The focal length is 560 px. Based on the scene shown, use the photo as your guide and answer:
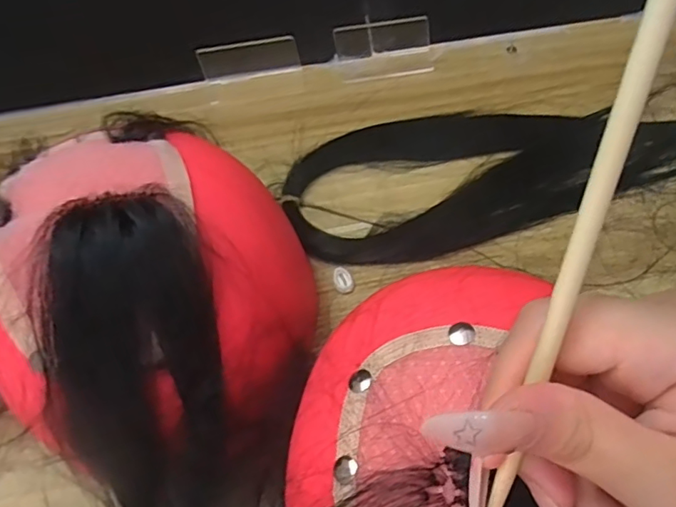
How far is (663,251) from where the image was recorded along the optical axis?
1.110ft

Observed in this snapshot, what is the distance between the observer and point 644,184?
0.37 m

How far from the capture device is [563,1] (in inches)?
27.33

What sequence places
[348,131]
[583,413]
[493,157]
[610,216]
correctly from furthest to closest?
[348,131], [493,157], [610,216], [583,413]

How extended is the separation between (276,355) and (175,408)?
5.1 centimetres

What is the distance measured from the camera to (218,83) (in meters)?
0.50

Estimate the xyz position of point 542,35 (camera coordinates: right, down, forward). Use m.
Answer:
(0.184, -0.195, 0.495)

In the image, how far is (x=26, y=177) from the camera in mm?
280

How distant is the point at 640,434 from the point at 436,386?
0.07 metres

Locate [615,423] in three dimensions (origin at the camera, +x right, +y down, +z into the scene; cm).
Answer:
(6.8, 4.1, 12.6)

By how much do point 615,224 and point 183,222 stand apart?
269mm

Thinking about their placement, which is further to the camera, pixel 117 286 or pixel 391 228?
pixel 391 228

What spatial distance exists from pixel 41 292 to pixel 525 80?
1.266 feet

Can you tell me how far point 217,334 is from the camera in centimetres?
25.4

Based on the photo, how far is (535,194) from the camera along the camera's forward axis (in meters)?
0.39

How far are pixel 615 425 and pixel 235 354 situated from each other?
175 mm

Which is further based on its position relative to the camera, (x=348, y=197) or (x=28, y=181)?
(x=348, y=197)

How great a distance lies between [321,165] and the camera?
1.406 ft

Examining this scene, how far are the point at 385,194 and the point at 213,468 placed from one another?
0.735 ft

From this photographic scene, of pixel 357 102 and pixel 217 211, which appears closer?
pixel 217 211

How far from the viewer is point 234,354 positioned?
259 millimetres

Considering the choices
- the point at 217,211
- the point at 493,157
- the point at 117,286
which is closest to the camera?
the point at 117,286

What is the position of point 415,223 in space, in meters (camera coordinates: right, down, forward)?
(0.055, -0.020, 0.387)
